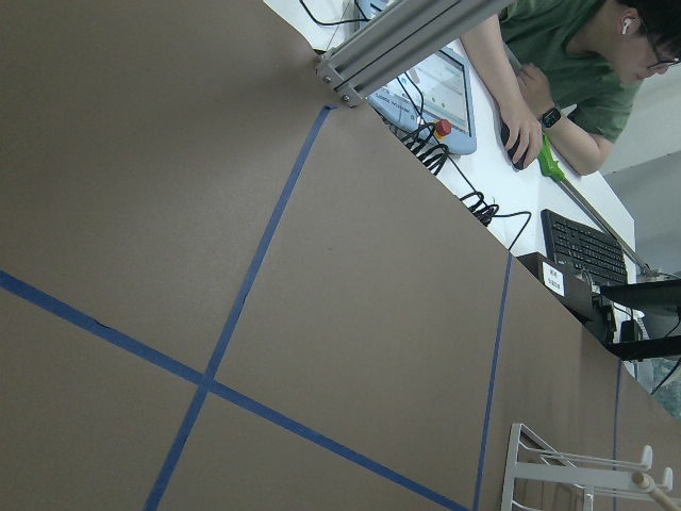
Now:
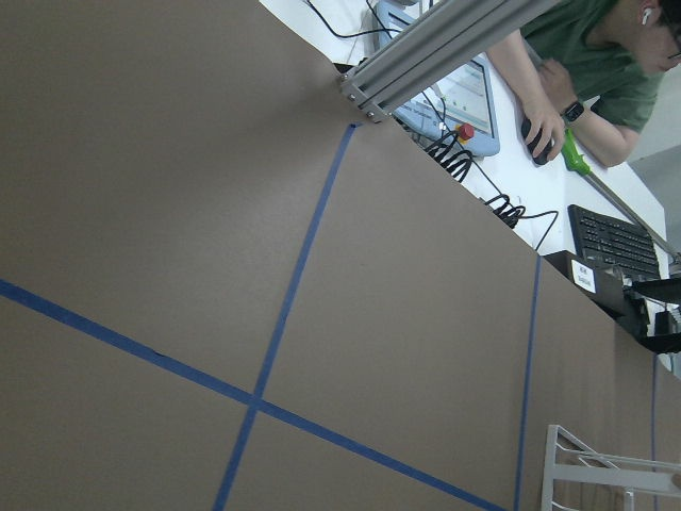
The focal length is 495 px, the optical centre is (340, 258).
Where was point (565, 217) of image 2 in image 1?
[537, 219]
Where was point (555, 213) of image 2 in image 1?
[528, 214]
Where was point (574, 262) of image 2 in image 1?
[544, 264]
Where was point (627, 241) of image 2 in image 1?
[597, 248]
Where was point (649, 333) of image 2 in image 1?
[615, 340]
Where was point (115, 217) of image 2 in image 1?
[64, 178]
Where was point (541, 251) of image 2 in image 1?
[513, 251]
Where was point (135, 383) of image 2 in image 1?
[75, 355]
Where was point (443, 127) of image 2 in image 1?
[420, 121]
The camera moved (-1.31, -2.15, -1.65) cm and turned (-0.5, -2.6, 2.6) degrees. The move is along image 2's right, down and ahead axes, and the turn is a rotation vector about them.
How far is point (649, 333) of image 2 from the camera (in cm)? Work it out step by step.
In image 1: (615, 340)
Lens distortion: small
With the camera's turn undone = (615, 340) rotated by (0.5, 2.6, -2.6) degrees = (648, 324)
Shift in y = 324 - 333 = -9 px, too small to triangulate
Depth by eye ≈ 119.0 cm
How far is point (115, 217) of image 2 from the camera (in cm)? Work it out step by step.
In image 1: (64, 178)
Lens distortion: small
With the camera's turn undone = (64, 178) rotated by (0.5, 2.6, -2.6) degrees = (89, 187)
Shift in y = 187 - 217 = -30 px
Pixels from centre = 187 - 258 = -71 px
Depth = (focal length × move down - pixels from centre × move ahead) / shift = (495 × (-2.15) - (-71) × (-1.65)) / (-30) = (-1064.25 - 117.15) / (-30) = -1181.4 / (-30) = 39.4 cm
